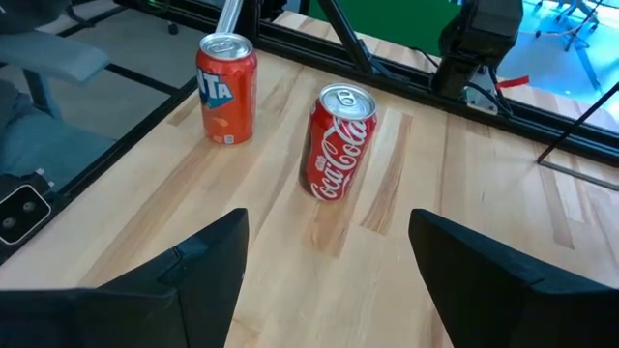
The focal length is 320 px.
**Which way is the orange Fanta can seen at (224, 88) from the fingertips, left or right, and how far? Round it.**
About 10 centimetres to the left, I think.

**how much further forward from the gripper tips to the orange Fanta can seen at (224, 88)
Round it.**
Still 25 centimetres.

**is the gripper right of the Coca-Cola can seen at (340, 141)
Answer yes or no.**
no

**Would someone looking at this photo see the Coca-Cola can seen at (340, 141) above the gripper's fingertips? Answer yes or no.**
Yes.

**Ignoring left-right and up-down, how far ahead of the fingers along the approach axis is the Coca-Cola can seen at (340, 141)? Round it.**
Something like 19 centimetres.

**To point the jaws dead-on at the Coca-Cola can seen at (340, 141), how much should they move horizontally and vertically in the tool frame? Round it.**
It's 2 centimetres to the right and 2 centimetres down in the gripper's frame.

